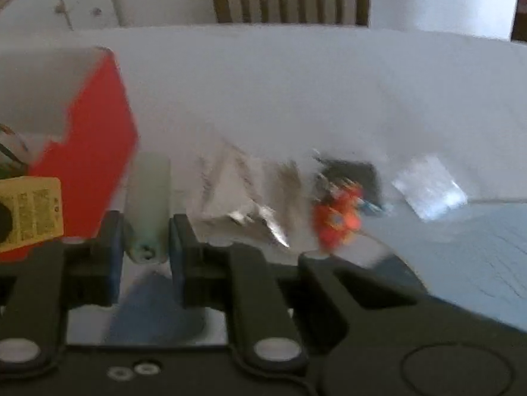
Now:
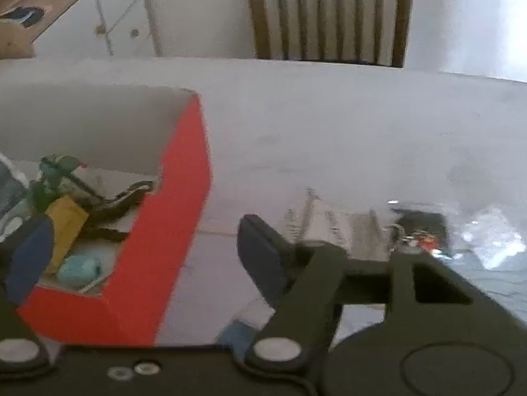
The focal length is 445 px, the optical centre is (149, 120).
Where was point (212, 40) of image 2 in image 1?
[175, 17]
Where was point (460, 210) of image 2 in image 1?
[394, 158]
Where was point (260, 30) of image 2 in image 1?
[220, 1]
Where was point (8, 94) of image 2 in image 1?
out of view
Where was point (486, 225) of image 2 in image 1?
[421, 174]
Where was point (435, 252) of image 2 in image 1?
[360, 201]
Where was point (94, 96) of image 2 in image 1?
[21, 60]
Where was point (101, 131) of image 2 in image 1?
[31, 95]
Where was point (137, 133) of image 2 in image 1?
[62, 94]
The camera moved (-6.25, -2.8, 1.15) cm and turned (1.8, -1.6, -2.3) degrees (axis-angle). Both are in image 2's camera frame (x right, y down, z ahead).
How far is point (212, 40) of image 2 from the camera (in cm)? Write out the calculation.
In image 1: (175, 17)
Lens distortion: small
Corrected for the turn = (175, 17) rotated by (-1.8, 1.6, 2.3) degrees = (191, 33)
Disparity in x = 191 − 212 = -21 px
Pixels from centre = 191 − 149 = 42 px
Depth = (focal length × move right − pixels from centre × move ahead) ÷ disparity = (445 × (-6.25) − 42 × 1.15) ÷ (-21) = (-2781.25 − 48.3) ÷ (-21) = -2829.55 ÷ (-21) = 134.7 cm
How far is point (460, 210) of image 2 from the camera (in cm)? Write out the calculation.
In image 1: (394, 158)
Lens distortion: too large to triangulate
Estimated depth ≈ 33.8 cm
